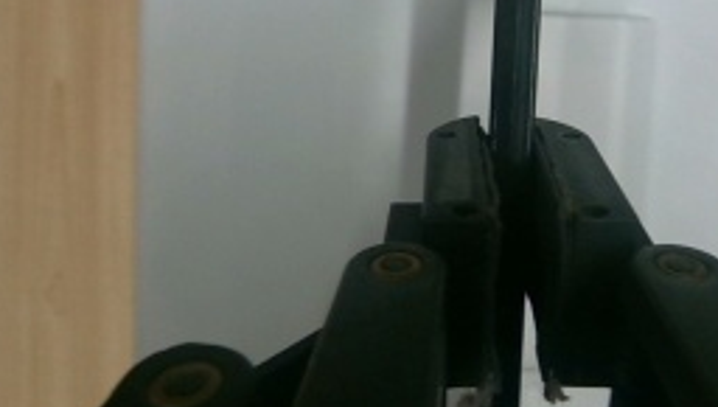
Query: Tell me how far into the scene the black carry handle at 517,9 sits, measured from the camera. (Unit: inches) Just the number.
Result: 3.5
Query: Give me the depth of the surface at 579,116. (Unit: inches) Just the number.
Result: 10.3
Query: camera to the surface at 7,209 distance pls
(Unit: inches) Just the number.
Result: 12.7
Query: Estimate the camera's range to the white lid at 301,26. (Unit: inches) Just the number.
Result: 11.1
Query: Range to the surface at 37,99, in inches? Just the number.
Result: 12.3
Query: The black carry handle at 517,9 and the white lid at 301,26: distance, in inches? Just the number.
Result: 8.0
